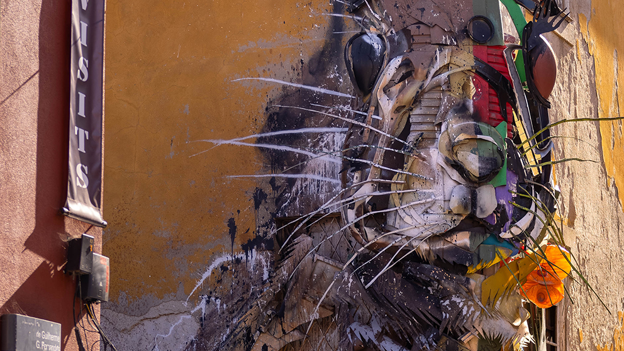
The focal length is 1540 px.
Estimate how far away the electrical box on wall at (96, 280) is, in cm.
840.6
